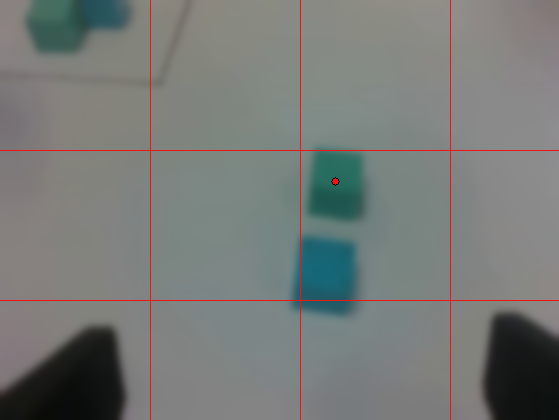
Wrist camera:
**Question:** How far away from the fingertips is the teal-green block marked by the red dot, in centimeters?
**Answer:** 28.8

